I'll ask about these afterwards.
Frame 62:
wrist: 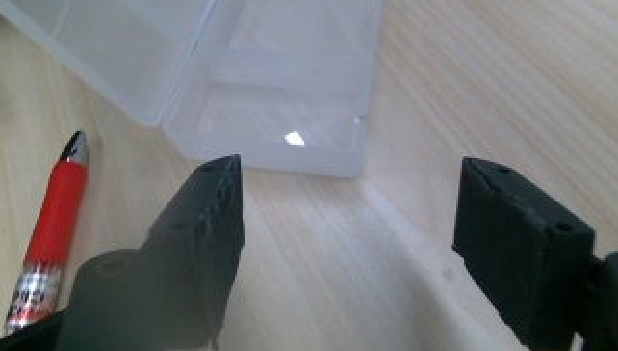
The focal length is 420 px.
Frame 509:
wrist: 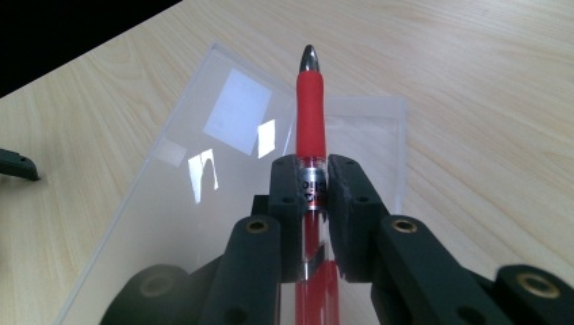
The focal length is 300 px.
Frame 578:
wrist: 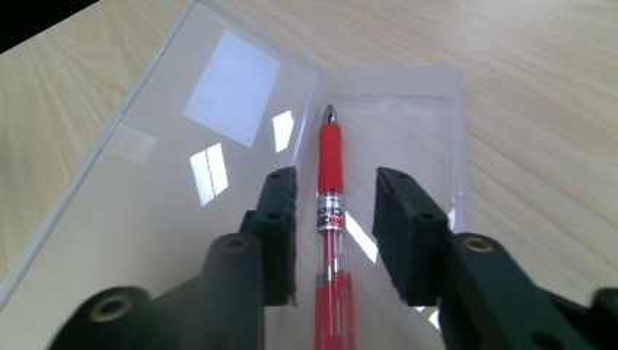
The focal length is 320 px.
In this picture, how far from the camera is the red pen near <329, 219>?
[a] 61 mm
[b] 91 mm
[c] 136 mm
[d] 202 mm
[c]
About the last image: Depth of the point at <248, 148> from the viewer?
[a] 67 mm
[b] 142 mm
[b]
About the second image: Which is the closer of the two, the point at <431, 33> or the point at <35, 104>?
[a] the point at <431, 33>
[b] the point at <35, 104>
[a]
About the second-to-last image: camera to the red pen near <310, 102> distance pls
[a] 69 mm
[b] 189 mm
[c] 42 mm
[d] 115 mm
[d]
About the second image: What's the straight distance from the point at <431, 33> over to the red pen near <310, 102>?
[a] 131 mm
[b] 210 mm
[b]
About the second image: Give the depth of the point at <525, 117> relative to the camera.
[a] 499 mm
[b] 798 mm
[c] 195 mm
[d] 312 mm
[c]
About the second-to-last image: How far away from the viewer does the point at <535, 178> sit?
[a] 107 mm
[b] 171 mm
[b]
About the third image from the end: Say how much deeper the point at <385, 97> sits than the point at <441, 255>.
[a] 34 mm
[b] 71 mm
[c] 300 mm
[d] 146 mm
[a]
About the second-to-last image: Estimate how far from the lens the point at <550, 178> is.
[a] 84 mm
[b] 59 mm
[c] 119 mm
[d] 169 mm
[d]
